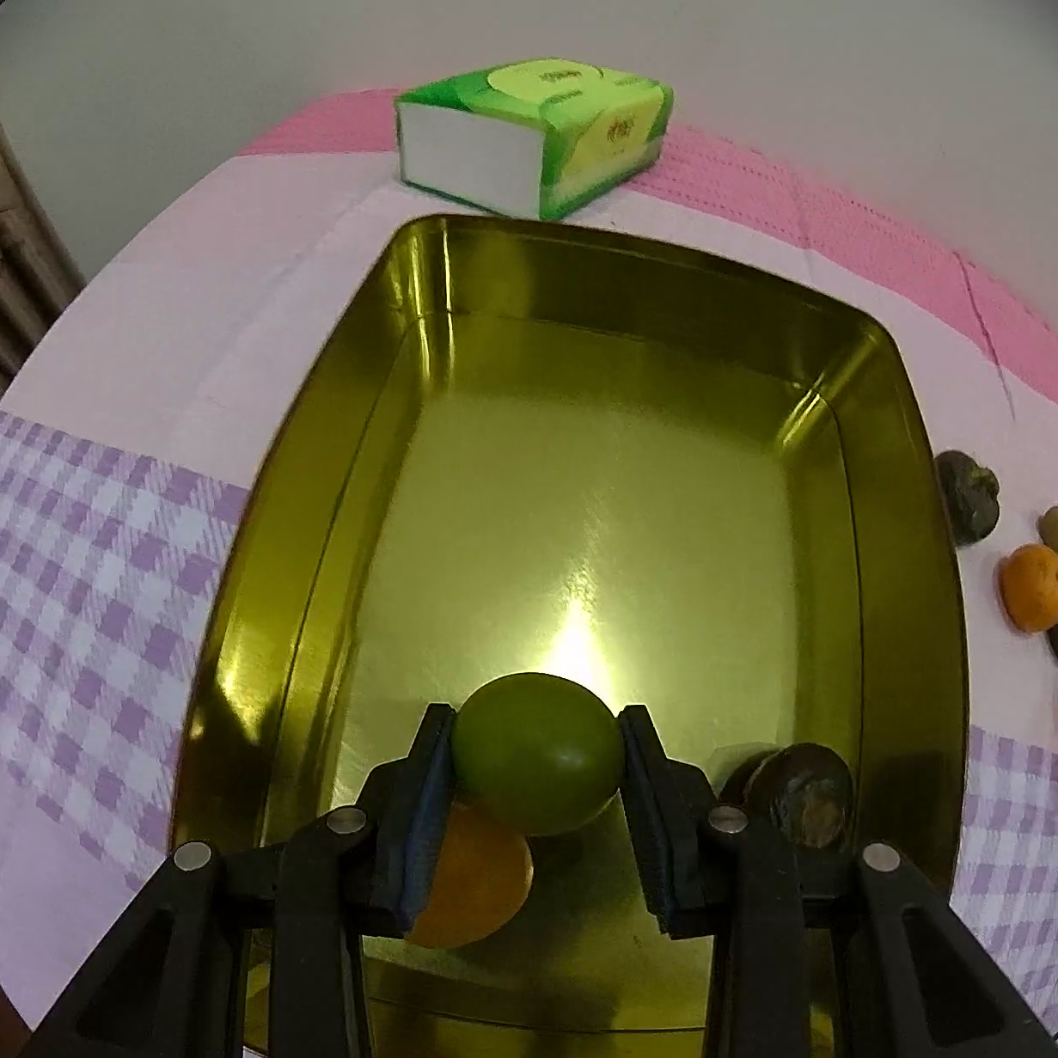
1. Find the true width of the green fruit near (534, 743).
The green fruit near (534, 743) is approximately 3.6 cm in width.
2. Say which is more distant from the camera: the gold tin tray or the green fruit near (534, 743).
For the gold tin tray versus the green fruit near (534, 743), the deeper object is the gold tin tray.
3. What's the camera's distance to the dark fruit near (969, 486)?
The camera sees the dark fruit near (969, 486) at a depth of 15.7 cm.
